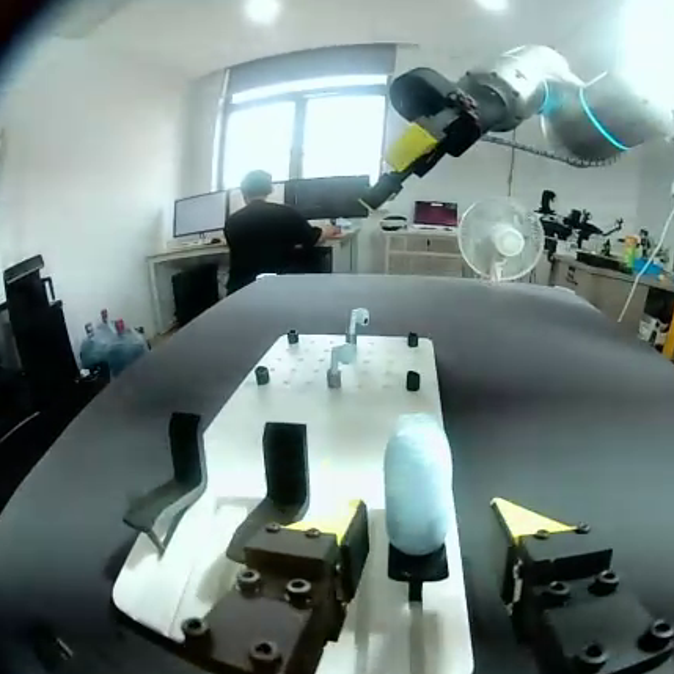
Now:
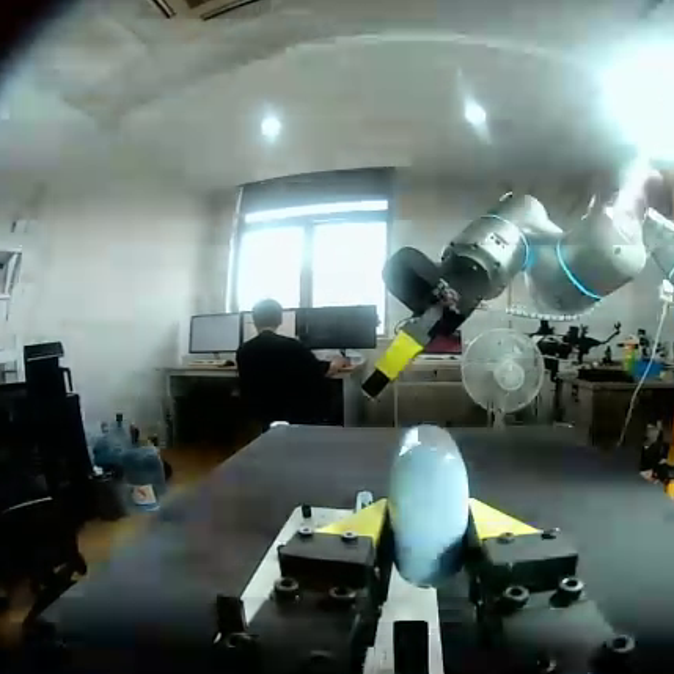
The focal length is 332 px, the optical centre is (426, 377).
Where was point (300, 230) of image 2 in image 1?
[291, 105]
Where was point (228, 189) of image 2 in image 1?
[213, 72]
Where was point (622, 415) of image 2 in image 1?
[621, 300]
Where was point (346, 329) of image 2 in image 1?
[337, 199]
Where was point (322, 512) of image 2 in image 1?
[308, 341]
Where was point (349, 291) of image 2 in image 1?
[341, 164]
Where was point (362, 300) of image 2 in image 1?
[354, 172]
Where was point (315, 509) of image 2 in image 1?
[300, 339]
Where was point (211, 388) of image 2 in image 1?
[197, 268]
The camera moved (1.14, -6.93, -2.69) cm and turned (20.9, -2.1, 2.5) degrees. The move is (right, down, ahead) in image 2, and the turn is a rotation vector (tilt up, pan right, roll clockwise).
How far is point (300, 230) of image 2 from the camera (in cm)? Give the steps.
In image 1: (291, 105)
Lens distortion: too large to triangulate
Depth ≈ 277.2 cm
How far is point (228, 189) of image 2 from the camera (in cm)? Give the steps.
In image 1: (213, 72)
Lens distortion: too large to triangulate
Depth ≈ 250.7 cm
